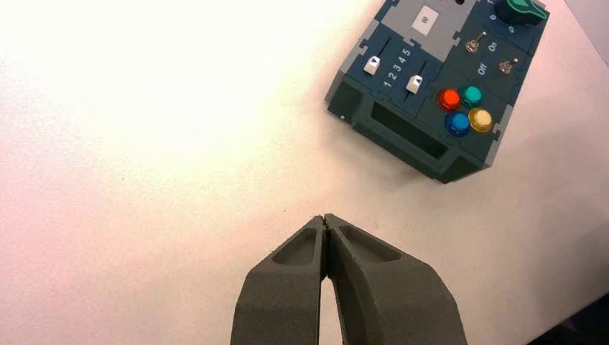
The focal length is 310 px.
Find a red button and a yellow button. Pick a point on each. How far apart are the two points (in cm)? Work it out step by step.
Red button: pixel (449, 98), depth ≈ 37.9 cm
Yellow button: pixel (480, 120), depth ≈ 37.9 cm
Offset in the image plane ≈ 4.7 cm
Depth offset = 37.9 − 37.9 = 0.0 cm
Straight-line distance = √(offset in the image plane² + depth offset²) = √(4.7² + 0.0²) = 4.7 cm
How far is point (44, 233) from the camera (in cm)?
34.5
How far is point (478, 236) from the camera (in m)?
0.440
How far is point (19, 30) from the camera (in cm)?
40.5
